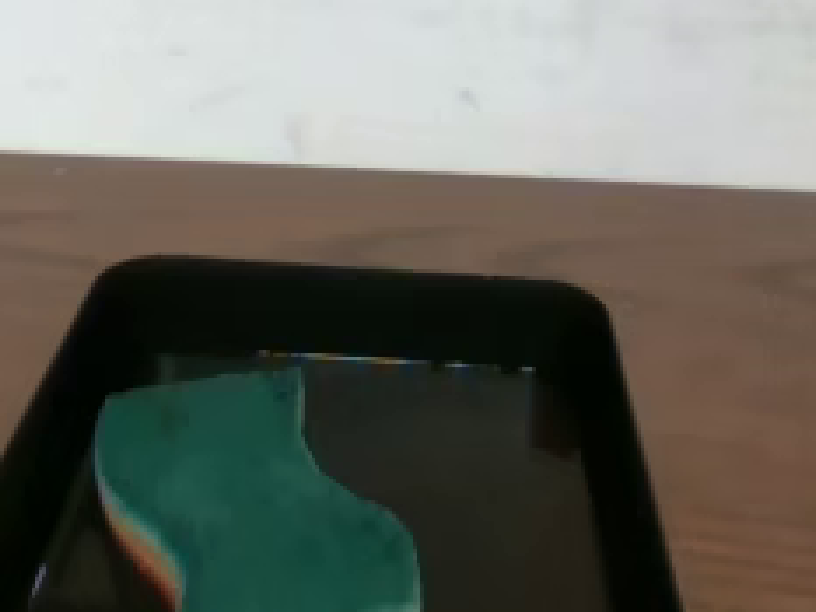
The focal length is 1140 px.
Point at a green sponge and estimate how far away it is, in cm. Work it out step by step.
Location: (281, 561)
Endpoints: (136, 562), (386, 510)
Size in pixels = √((386 - 136)² + (562 - 510)²) = 255 px
True size ≈ 7.3 cm
Distance from the camera = focal length × true size / size in pixels = 1140 × 7.3 / 255 = 32.6 cm
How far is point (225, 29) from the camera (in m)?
0.583
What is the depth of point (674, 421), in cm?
42.4
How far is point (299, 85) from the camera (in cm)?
59.5
